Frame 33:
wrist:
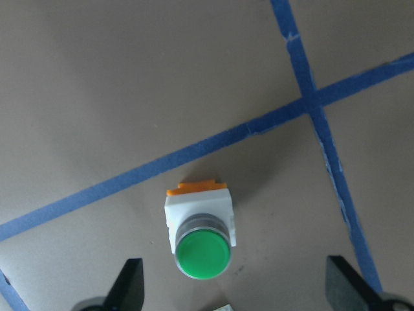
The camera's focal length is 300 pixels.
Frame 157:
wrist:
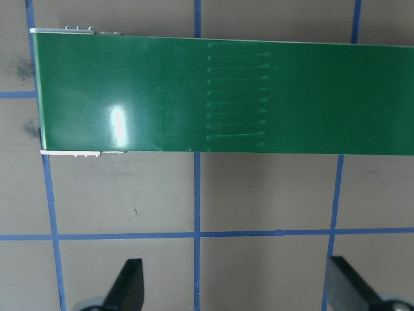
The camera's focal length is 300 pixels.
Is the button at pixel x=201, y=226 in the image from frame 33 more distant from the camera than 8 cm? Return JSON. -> {"result": true}
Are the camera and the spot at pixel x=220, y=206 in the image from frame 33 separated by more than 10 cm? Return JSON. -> {"result": true}
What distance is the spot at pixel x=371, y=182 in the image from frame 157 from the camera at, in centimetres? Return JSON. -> {"result_cm": 51.7}
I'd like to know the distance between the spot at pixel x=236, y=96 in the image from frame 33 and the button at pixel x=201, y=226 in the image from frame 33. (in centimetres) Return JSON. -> {"result_cm": 8.4}
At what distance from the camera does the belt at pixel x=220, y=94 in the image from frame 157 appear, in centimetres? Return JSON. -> {"result_cm": 40.5}
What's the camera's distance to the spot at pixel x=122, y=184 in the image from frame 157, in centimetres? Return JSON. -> {"result_cm": 49.5}
